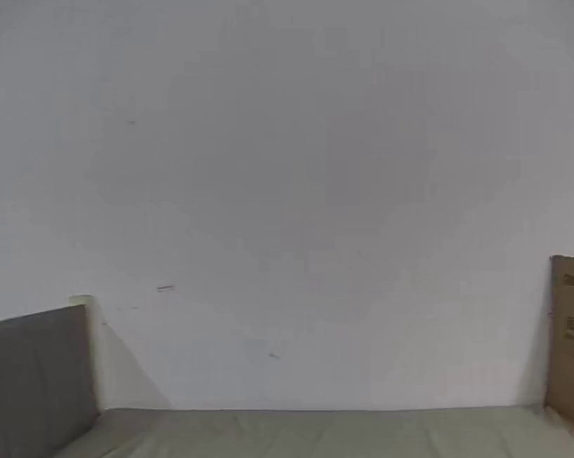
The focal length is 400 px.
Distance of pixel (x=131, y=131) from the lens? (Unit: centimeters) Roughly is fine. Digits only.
122
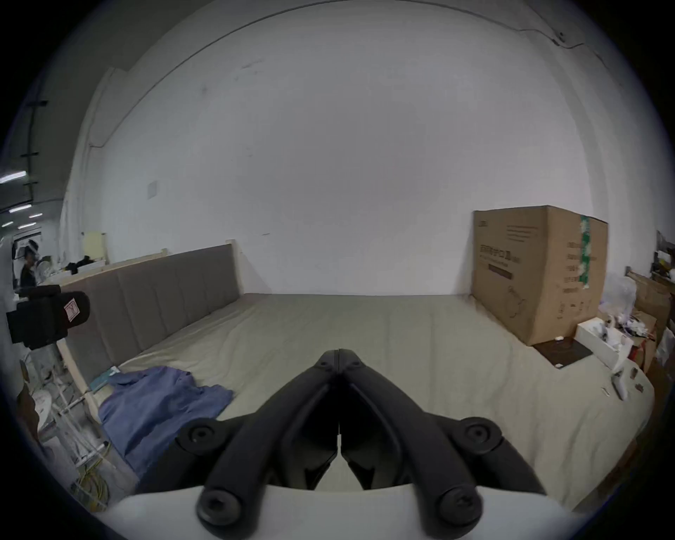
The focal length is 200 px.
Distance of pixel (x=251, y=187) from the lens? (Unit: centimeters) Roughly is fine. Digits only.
115
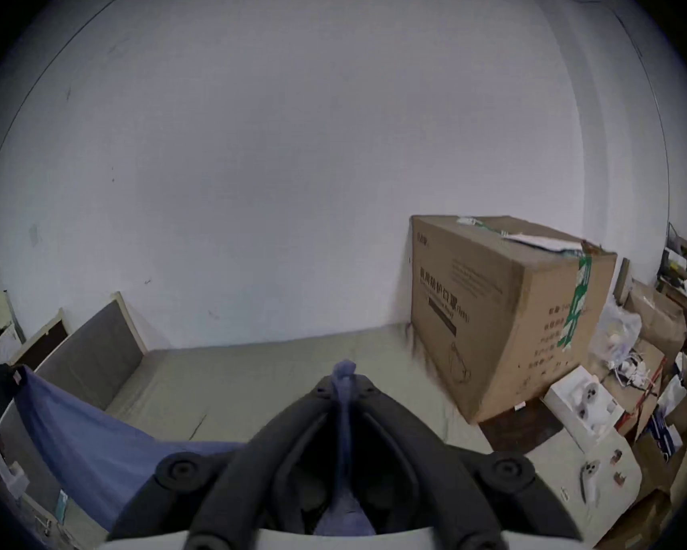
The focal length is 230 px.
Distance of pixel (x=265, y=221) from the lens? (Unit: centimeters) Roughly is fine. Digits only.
83
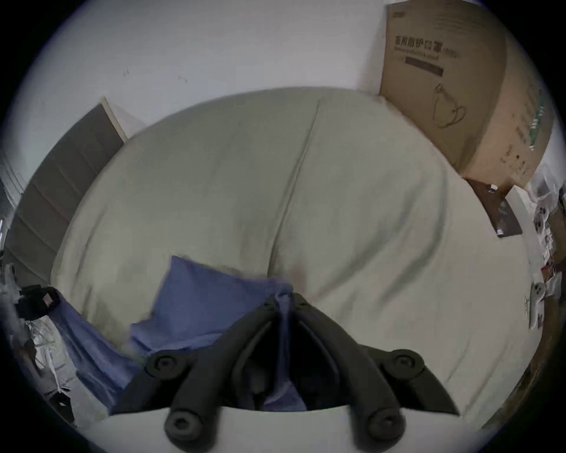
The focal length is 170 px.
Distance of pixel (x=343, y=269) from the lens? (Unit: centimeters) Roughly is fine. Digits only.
16
